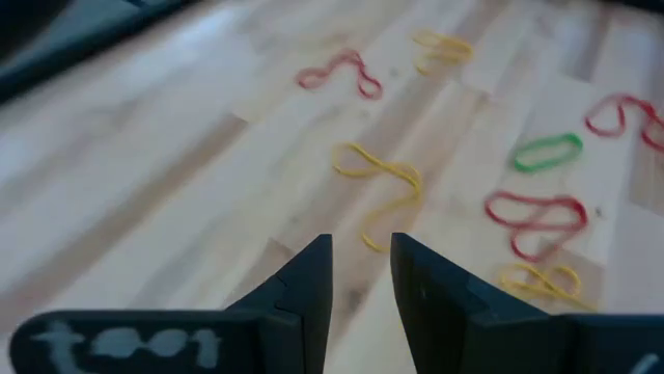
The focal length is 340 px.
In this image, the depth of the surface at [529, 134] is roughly 32.2 cm.
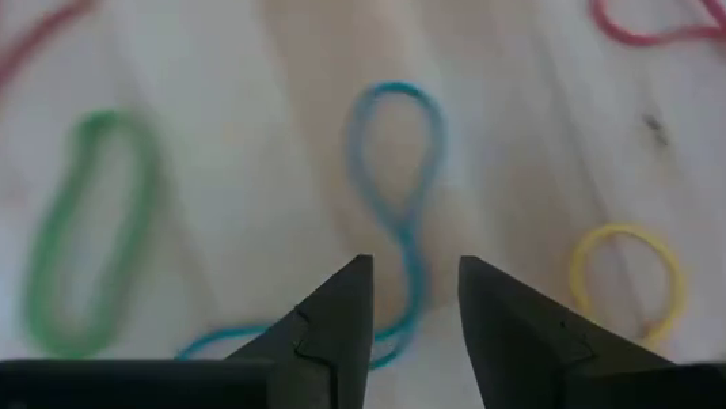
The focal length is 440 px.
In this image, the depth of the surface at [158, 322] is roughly 13.9 cm.
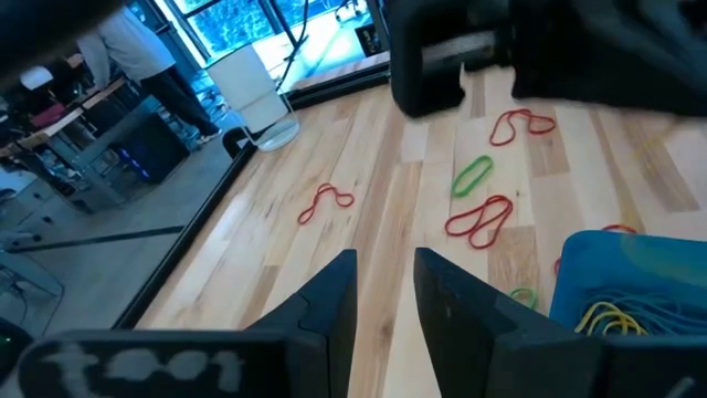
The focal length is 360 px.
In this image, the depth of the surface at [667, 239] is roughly 23.4 cm.
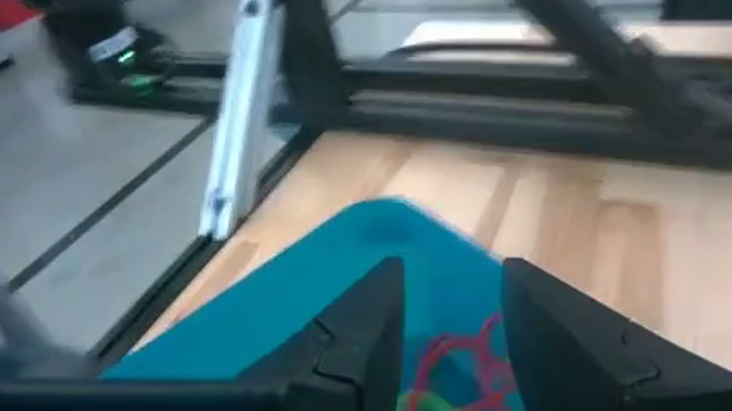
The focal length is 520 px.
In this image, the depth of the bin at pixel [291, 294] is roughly 18.2 cm.
